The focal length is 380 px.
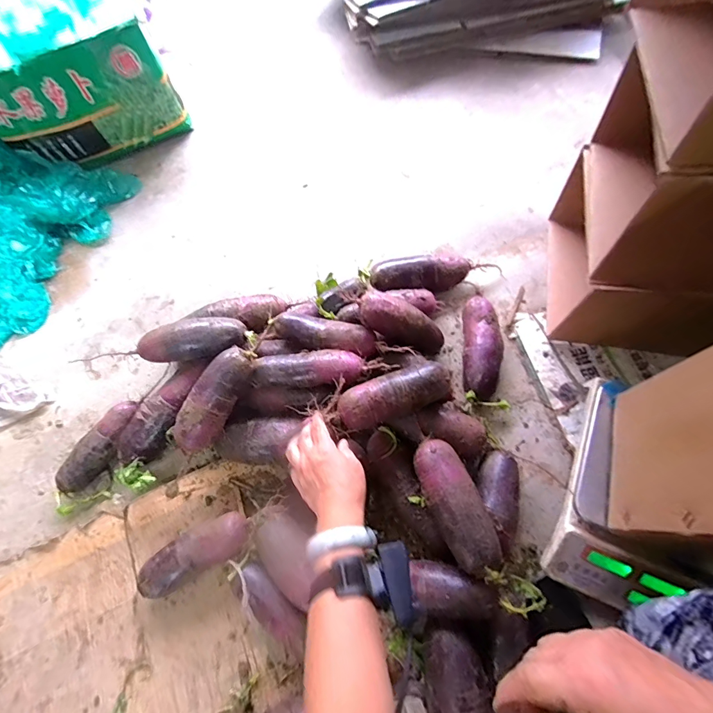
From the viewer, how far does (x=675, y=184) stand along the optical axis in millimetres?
410

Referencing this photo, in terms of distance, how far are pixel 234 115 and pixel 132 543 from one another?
109.5 centimetres

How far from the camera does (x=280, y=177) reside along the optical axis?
992 millimetres

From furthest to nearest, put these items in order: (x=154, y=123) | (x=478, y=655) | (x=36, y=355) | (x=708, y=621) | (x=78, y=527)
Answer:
(x=154, y=123) > (x=36, y=355) > (x=78, y=527) > (x=478, y=655) > (x=708, y=621)

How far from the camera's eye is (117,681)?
0.59 meters

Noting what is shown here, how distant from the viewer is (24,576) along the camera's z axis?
0.65 metres

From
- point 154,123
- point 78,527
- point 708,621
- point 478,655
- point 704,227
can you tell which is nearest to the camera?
point 708,621

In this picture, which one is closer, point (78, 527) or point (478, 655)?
point (478, 655)

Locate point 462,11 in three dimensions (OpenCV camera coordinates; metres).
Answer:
(0.283, -0.924, 1.018)

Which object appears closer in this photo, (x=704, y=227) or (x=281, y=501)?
(x=704, y=227)

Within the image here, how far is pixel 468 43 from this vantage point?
1.07 m

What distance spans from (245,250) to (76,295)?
15.97 inches

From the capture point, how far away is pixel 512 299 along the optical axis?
79.3 centimetres

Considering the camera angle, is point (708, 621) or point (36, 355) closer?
point (708, 621)

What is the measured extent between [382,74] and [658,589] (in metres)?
1.36

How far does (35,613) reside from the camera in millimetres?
632

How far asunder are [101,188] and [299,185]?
1.670ft

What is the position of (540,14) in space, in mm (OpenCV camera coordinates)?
(466, -867, 963)

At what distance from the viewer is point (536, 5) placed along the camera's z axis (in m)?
0.95

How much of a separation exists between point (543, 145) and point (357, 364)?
806 mm

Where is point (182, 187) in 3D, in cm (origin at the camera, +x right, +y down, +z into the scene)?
(-46.2, -45.0, 101.1)

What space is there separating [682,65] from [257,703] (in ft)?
3.19

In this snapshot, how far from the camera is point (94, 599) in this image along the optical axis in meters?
0.64
